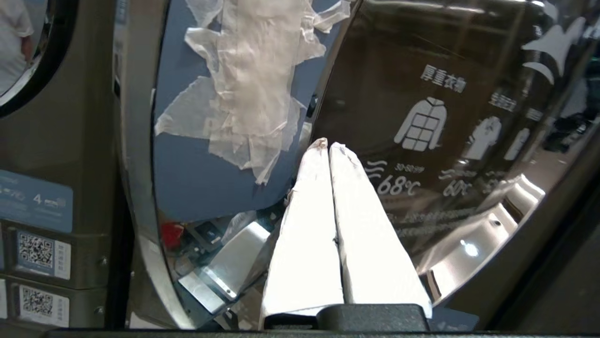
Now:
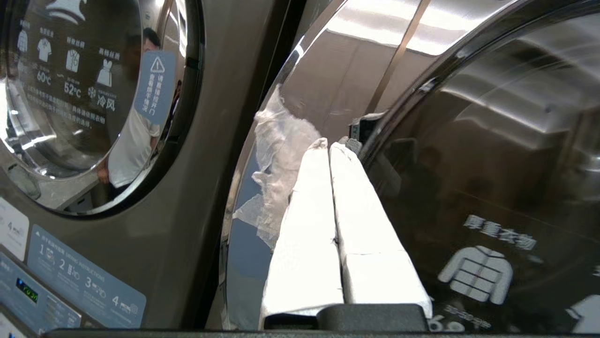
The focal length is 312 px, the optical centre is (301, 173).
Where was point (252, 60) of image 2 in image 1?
out of view
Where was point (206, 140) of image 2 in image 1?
[109, 32]
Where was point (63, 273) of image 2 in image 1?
out of view
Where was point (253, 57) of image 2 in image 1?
out of view
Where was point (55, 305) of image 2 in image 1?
out of view
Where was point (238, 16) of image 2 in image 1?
out of view
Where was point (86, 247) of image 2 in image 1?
out of view
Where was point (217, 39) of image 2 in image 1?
out of view
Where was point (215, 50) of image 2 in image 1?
out of view
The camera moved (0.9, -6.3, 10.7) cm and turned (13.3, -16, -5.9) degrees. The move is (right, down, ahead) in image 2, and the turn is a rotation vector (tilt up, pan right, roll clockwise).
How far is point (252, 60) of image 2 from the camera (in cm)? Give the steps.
Match in image 1: out of view, so can't triangulate
Depth by eye ≈ 37.9 cm
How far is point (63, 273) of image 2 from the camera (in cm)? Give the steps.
Match in image 1: out of view, so can't triangulate
Depth by eye ≈ 54.2 cm
